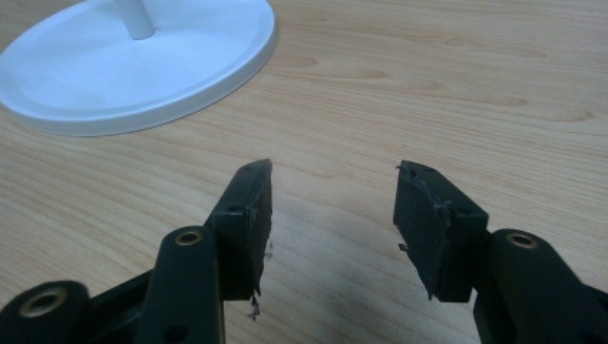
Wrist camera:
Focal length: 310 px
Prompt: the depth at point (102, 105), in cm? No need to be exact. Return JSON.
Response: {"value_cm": 19}

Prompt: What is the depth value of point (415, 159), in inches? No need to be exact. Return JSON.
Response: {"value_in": 6}

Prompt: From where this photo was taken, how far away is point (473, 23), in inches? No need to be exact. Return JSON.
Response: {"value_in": 10}

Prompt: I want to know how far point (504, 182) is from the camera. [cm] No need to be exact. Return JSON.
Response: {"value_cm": 15}

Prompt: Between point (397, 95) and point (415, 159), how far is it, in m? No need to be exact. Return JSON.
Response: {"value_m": 0.05}

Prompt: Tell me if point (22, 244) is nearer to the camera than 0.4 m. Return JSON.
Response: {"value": true}

